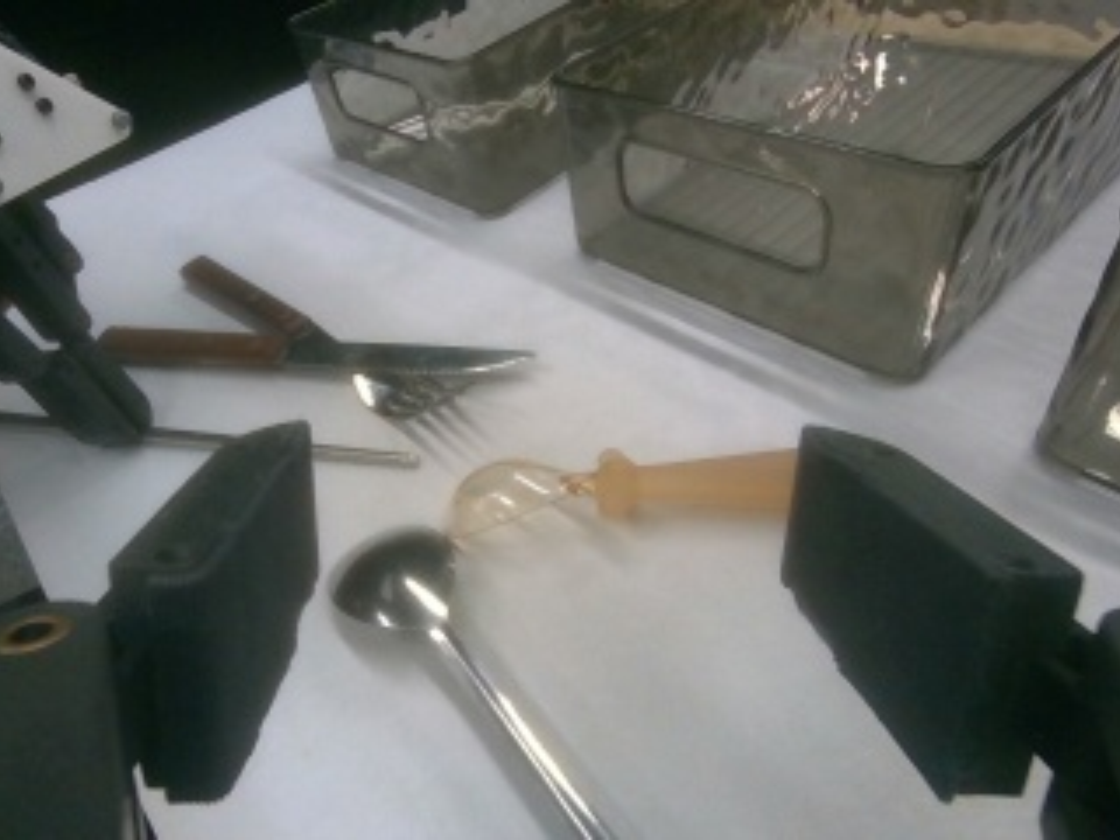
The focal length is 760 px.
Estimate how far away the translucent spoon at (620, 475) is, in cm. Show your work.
True span: about 1.9 cm
Edges: (619, 451), (624, 514)
Span in pixels = sqrt((624 - 619)^2 + (514 - 451)^2) = 63 px
Depth = focal length * true span / span in pixels = 760 * 1.9 / 63 = 22.9 cm
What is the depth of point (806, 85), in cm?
39.4
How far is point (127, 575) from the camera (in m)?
0.067
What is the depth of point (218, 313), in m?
0.356
